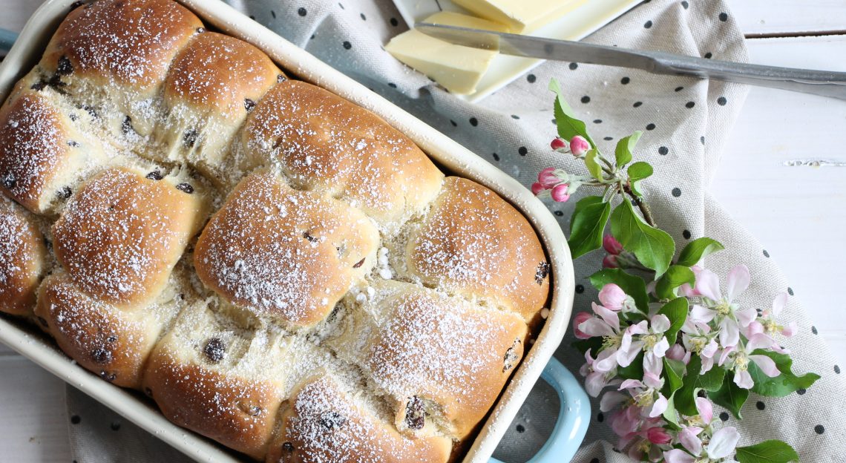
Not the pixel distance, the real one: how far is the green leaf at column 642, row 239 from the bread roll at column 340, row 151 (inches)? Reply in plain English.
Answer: From the green leaf at column 642, row 239 to the bread roll at column 340, row 151 it is 6.2 in.
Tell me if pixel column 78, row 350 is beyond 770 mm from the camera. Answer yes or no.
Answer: No.
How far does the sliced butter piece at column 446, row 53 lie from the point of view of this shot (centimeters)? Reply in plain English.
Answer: The sliced butter piece at column 446, row 53 appears at a camera distance of 54.7 cm.
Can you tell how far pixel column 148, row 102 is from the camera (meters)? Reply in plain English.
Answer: The range from the camera to pixel column 148, row 102 is 0.482 m.
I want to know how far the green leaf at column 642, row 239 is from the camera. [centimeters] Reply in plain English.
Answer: Along the camera's viewing axis, the green leaf at column 642, row 239 is 47.5 cm out.
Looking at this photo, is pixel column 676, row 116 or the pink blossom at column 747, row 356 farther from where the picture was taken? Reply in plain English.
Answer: In terms of distance to the camera, between pixel column 676, row 116 and the pink blossom at column 747, row 356 the larger belongs to pixel column 676, row 116.
